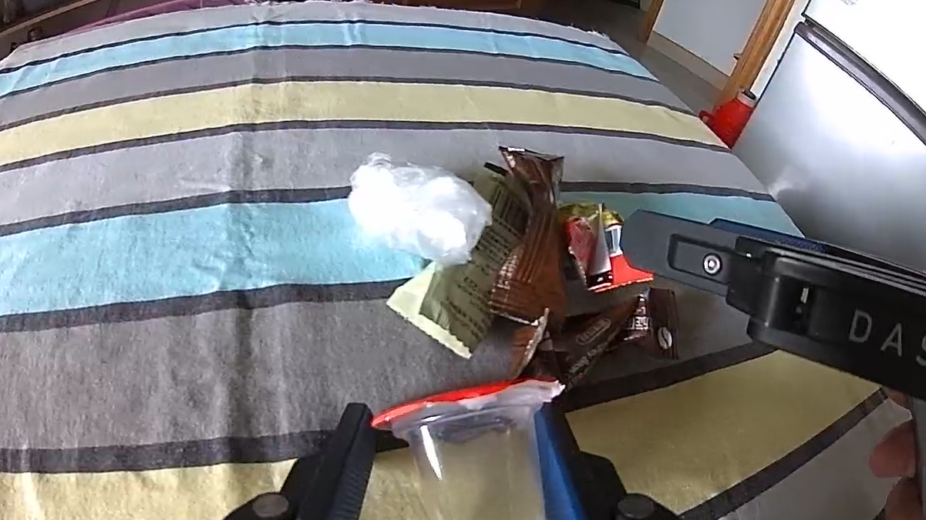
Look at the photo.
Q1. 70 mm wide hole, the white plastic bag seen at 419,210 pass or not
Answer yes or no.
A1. yes

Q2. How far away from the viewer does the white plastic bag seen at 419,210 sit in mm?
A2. ~135 mm

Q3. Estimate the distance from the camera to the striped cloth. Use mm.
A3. ~132 mm

